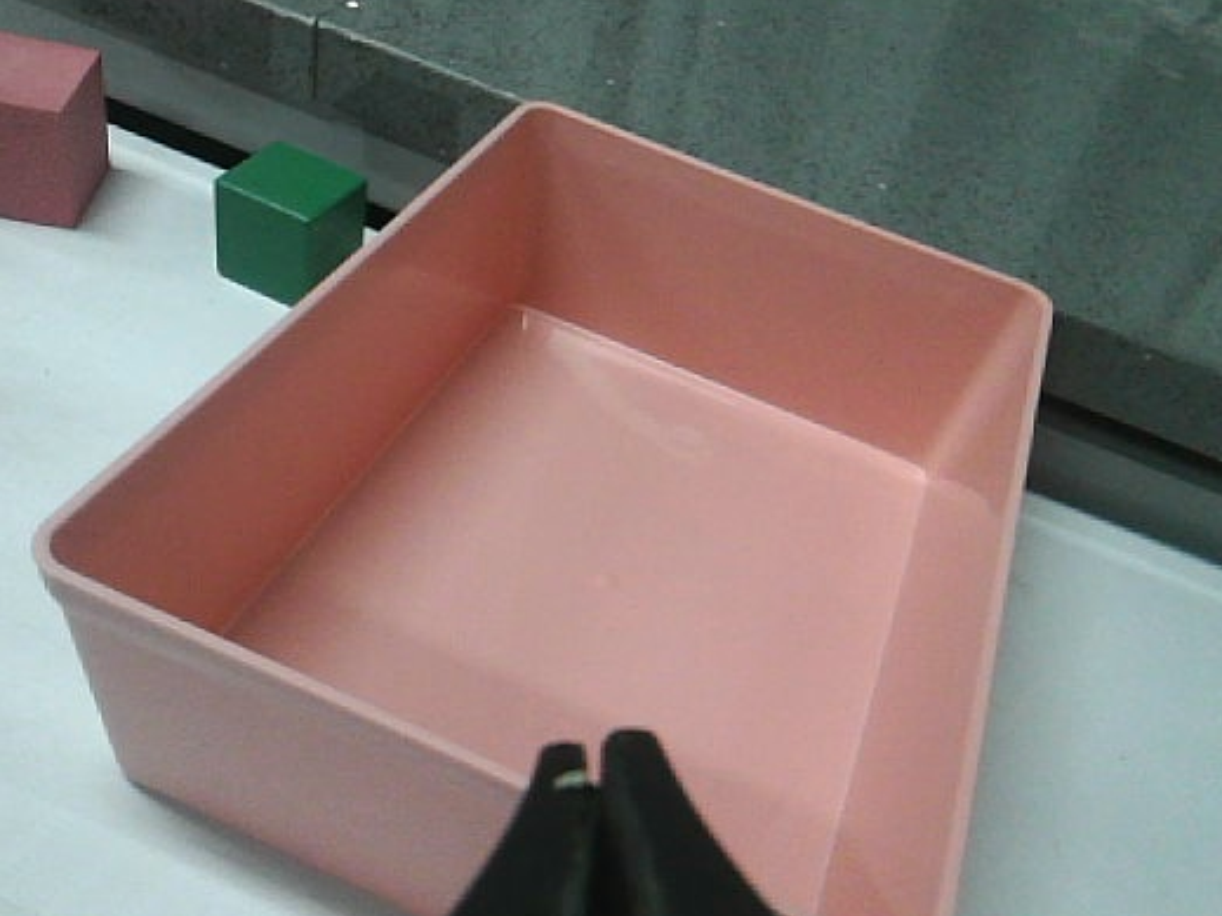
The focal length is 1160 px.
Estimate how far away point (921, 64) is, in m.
0.664
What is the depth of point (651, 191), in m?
0.508
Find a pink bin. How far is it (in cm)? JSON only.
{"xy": [643, 441], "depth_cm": 51.7}
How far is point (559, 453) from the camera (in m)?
0.499
